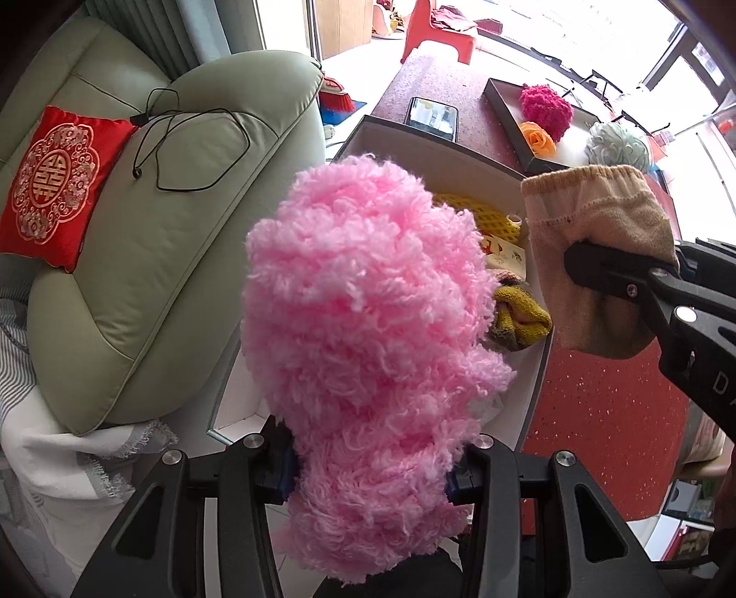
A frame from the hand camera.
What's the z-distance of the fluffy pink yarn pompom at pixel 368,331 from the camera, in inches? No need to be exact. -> 2 inches.
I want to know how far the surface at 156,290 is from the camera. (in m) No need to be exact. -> 0.39 meters.
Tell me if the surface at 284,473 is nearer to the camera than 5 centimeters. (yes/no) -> No.
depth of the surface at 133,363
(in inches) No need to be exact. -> 15 inches.
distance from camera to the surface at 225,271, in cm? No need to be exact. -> 52 centimeters.
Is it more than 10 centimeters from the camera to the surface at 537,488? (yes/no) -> No.
